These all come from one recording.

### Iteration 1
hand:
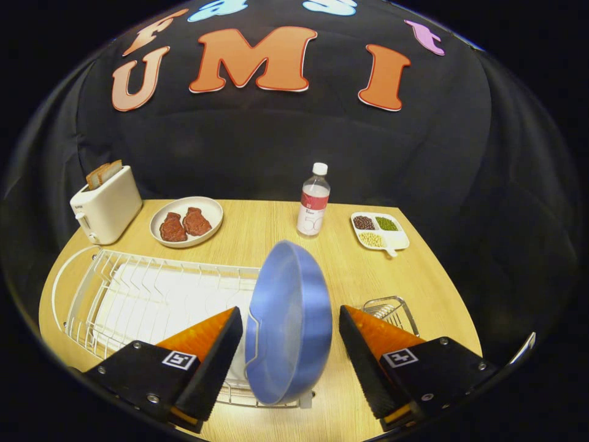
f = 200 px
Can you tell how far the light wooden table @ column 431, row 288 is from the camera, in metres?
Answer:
Approximately 0.341 meters.

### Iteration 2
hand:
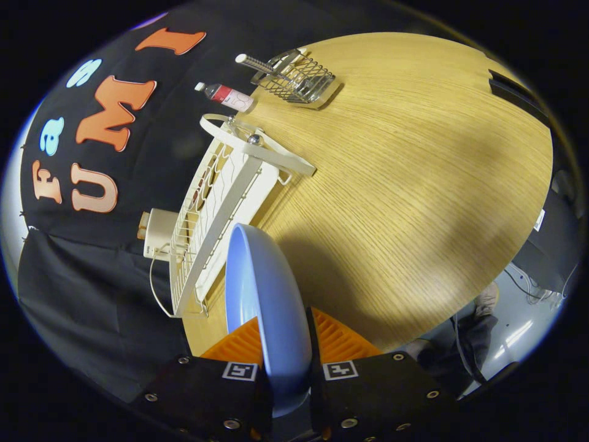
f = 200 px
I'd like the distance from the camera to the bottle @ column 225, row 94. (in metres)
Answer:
Approximately 0.393 meters.
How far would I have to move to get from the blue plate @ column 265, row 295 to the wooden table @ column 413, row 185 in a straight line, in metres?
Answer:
Approximately 0.130 meters.
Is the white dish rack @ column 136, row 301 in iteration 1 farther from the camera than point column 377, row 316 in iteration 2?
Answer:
Yes.
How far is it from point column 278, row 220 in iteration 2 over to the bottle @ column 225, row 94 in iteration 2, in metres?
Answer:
Approximately 0.434 meters.

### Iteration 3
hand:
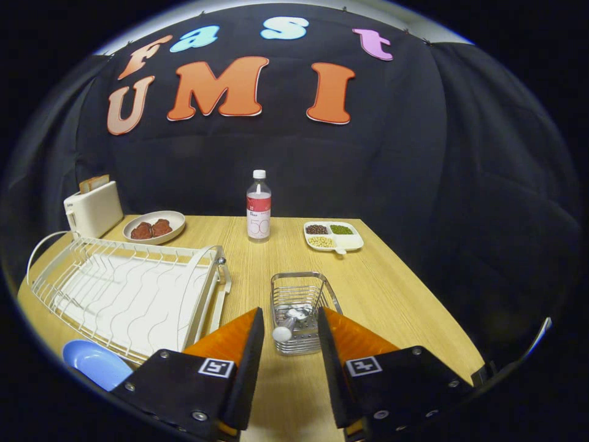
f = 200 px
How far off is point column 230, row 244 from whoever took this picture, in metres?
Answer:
Approximately 0.456 meters.
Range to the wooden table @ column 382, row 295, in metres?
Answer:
Approximately 0.306 meters.
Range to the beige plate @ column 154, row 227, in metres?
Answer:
Approximately 0.462 meters.

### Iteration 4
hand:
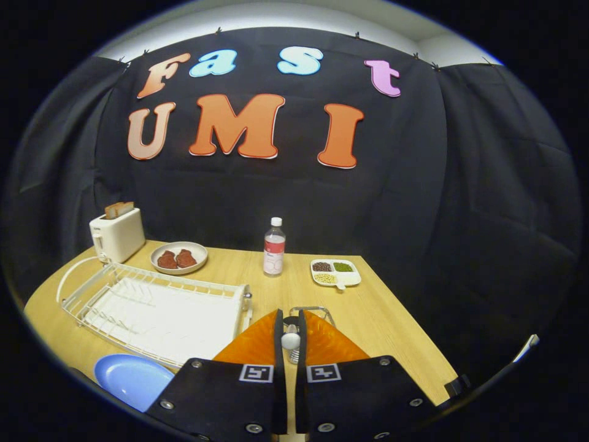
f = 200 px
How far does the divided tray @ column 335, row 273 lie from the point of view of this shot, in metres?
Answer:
Approximately 0.570 meters.
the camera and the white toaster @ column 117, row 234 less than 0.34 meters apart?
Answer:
No.
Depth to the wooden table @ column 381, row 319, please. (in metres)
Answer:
Approximately 0.377 meters.

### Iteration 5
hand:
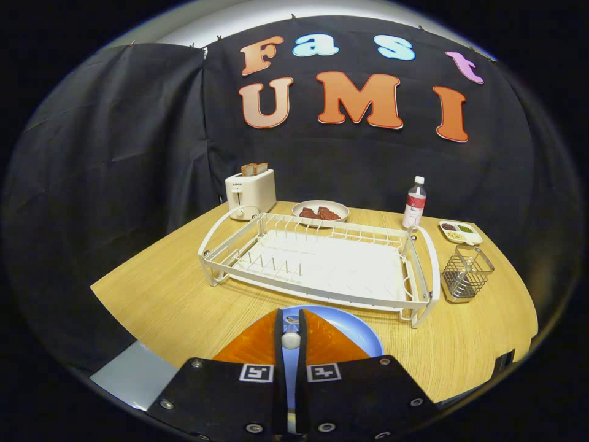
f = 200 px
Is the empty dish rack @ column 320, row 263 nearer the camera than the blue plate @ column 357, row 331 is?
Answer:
No.
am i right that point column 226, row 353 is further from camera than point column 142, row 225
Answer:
No.
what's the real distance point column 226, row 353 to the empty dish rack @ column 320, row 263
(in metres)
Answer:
Approximately 0.353 meters.
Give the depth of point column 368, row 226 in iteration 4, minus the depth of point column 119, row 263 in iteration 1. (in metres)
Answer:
0.497 meters.
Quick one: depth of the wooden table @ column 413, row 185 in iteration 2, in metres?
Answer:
Approximately 0.127 meters.
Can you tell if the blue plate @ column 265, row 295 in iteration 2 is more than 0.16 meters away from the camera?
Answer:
No.
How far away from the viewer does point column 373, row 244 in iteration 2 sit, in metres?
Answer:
Approximately 0.141 meters.
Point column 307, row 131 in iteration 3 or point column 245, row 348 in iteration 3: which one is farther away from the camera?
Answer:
Point column 307, row 131 in iteration 3.
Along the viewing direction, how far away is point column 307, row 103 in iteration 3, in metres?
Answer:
Approximately 0.556 meters.
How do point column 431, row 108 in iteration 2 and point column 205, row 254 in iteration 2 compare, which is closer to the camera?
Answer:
Point column 431, row 108 in iteration 2.
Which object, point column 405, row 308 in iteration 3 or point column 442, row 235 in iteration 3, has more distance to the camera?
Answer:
Point column 442, row 235 in iteration 3.
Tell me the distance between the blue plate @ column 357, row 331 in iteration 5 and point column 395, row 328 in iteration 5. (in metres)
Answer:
Approximately 0.062 meters.
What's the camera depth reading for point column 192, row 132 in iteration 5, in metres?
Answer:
Approximately 0.792 meters.
